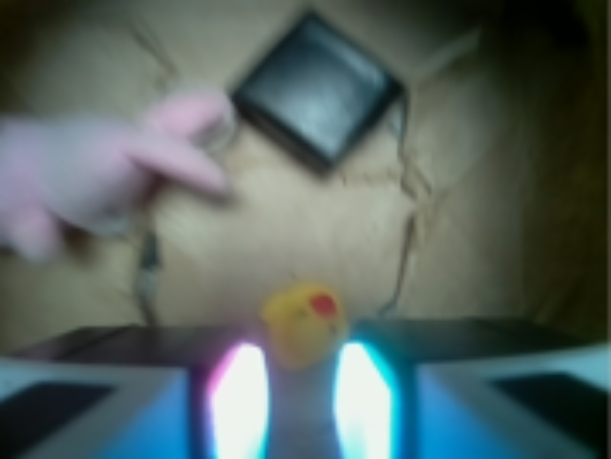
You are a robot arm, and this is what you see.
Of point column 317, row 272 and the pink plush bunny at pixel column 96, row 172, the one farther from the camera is point column 317, row 272.
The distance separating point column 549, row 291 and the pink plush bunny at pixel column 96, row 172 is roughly 0.183 meters.
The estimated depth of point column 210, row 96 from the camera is 0.125 meters.
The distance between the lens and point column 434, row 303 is 0.138 meters.
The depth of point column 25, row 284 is 0.124 meters.
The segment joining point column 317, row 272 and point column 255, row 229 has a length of 0.032 meters.
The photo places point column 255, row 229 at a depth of 0.133 meters.
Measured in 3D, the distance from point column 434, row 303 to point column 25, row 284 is 0.176 meters.
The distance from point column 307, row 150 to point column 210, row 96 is 0.048 meters.
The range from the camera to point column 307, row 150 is 0.112 meters.
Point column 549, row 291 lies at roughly 0.131 meters from the camera.
